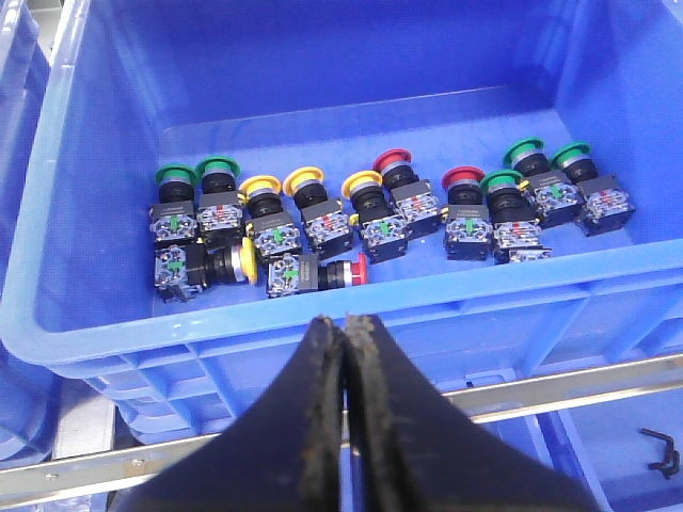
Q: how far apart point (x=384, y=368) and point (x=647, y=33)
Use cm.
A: 41 cm.
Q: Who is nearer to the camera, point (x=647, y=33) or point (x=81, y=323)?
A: Point (x=81, y=323).
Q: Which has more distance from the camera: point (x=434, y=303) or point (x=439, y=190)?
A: Point (x=439, y=190).
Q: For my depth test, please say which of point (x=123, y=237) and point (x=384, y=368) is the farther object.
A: Point (x=123, y=237).
